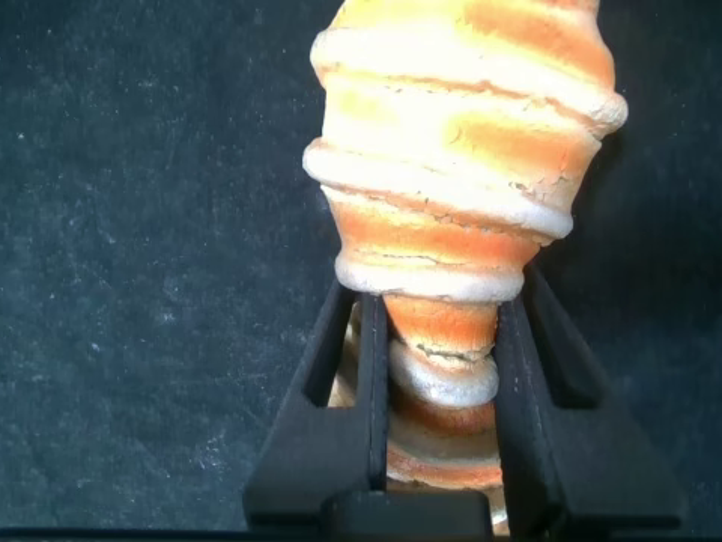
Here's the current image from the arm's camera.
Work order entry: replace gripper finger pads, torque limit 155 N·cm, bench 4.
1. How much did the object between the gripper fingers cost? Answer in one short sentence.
I can't tell its price from the photo.
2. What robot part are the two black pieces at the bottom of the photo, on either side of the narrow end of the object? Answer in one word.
Gripper
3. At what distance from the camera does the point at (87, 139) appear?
12.0 cm
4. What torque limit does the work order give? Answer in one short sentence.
The torque limit is 155 N·cm.
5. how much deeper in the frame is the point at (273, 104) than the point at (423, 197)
2.9 cm
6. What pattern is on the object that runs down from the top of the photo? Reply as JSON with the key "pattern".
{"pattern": "stripes"}
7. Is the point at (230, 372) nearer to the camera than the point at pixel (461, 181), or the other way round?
the point at pixel (461, 181)
